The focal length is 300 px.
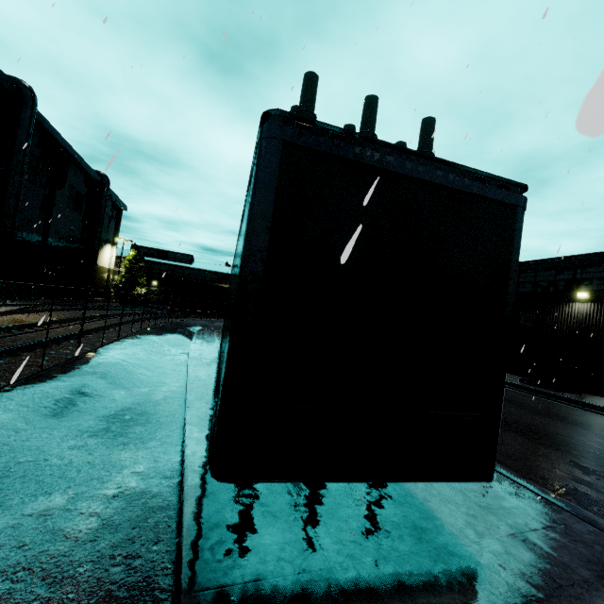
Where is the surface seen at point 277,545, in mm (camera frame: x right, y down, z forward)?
(-228, 2308, 2857)

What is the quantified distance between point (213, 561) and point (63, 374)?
7216mm

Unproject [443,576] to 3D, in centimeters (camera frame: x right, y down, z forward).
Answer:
(130, 252, 278)

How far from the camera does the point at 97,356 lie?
992cm

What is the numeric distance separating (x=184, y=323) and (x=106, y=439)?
22.0 meters

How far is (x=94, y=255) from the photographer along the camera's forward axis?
38.4 m

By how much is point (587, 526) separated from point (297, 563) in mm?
3964

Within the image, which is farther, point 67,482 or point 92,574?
point 67,482

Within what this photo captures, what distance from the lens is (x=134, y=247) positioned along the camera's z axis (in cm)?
4950

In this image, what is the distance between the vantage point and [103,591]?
2674 mm

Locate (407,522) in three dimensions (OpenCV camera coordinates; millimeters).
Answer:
(1209, 2533, 3471)

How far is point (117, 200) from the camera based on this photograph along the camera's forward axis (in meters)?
45.7

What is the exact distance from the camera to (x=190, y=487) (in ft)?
11.6

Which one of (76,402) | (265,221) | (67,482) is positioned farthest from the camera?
(76,402)

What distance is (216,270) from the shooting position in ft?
191

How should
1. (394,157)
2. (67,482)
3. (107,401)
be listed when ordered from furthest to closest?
(107,401) > (67,482) > (394,157)

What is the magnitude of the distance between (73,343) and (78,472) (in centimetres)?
805

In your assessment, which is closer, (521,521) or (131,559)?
(131,559)

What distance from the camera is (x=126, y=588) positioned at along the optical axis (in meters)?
2.73

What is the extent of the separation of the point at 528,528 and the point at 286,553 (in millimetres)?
3053

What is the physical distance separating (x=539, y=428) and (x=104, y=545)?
11.1 metres

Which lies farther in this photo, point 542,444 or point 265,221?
point 542,444

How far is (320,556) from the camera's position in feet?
9.21
